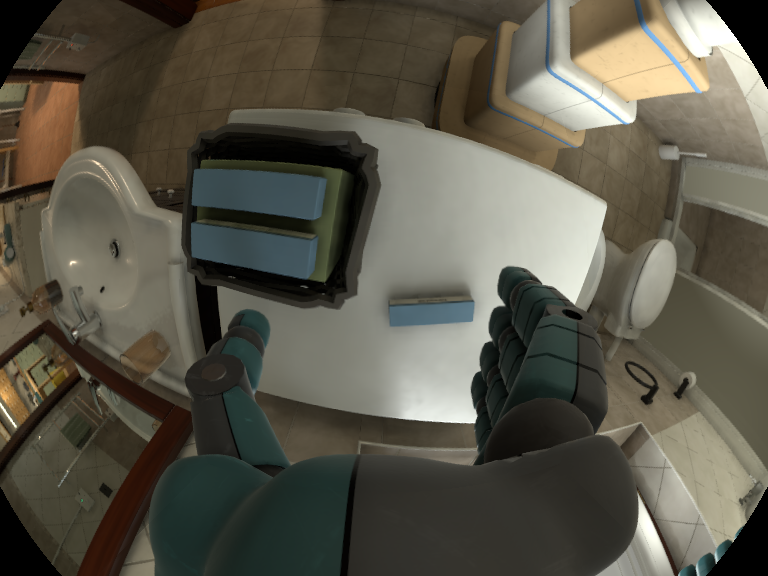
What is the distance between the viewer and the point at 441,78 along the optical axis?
82.4 centimetres

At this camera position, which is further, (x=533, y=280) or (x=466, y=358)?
(x=466, y=358)

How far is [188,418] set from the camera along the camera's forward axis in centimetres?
37.2

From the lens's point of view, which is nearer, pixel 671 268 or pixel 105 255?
pixel 105 255

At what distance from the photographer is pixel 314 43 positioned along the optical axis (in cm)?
77.4

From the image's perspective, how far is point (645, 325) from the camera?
821 millimetres

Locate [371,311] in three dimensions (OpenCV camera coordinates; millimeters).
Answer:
(-17, 31, 344)

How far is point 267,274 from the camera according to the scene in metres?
0.241

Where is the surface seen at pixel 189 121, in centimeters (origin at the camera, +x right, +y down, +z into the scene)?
(-100.0, -85.6, 87.8)

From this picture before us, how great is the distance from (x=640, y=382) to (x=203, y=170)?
1451 millimetres

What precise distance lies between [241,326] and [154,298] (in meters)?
0.428

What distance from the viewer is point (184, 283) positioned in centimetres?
36.0

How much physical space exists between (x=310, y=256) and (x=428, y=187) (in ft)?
0.572

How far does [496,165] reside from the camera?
0.271 m

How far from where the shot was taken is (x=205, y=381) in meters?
0.092

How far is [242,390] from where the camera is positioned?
0.096 metres

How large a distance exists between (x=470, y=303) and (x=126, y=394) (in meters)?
0.714

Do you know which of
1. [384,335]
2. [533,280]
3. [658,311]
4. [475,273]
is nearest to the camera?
[533,280]

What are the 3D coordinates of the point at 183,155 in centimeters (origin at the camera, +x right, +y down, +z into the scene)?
(-104.2, -68.8, 94.6)

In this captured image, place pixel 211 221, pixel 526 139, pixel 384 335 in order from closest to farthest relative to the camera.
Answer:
pixel 211 221
pixel 384 335
pixel 526 139

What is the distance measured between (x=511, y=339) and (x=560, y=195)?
0.901 feet

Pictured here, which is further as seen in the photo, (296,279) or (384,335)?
(384,335)

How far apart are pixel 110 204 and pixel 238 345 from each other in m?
0.715
